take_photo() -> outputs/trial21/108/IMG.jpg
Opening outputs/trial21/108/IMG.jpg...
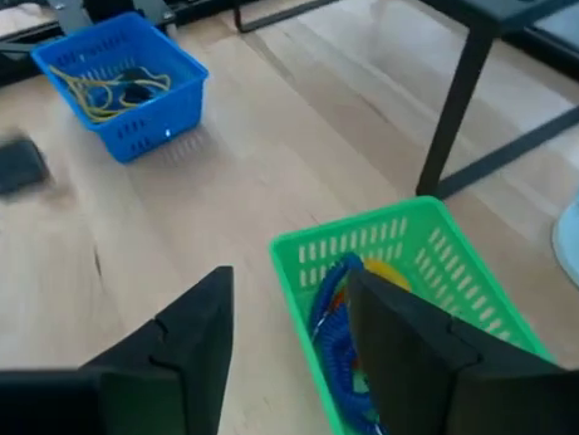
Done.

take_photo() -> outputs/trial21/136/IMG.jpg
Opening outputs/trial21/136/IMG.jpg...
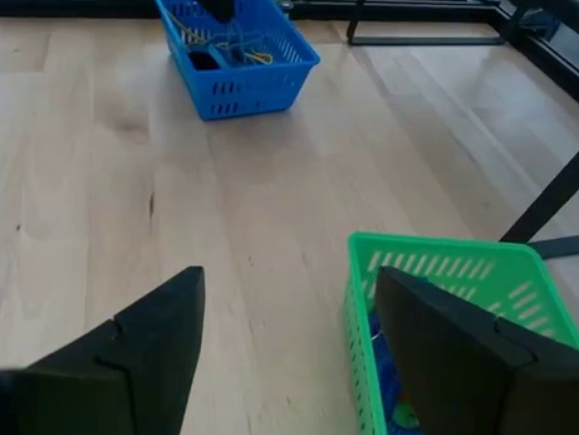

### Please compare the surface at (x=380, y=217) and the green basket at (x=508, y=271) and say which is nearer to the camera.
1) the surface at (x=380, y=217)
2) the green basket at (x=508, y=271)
2

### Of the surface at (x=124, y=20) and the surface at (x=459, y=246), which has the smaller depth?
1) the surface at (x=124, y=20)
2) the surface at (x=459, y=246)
2

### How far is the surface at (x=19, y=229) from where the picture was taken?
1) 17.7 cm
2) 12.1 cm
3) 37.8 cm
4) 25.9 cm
4

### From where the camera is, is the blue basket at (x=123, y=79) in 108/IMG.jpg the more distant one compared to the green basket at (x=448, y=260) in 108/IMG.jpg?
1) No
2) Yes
2

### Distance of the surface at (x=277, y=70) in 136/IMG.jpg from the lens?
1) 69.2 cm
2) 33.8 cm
2

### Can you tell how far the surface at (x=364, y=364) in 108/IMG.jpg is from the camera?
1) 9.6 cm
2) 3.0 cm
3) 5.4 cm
1

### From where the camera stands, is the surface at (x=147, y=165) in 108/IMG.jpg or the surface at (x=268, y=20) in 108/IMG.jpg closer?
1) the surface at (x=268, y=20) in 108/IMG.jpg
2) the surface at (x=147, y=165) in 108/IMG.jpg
2

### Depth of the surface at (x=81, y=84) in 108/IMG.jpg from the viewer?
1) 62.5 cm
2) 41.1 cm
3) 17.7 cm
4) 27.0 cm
2

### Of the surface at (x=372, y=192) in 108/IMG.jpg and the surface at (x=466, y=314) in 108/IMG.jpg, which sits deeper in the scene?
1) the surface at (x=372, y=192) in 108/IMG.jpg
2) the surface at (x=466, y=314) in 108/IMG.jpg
1

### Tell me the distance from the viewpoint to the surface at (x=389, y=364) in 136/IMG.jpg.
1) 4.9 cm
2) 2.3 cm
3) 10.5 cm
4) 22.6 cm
4

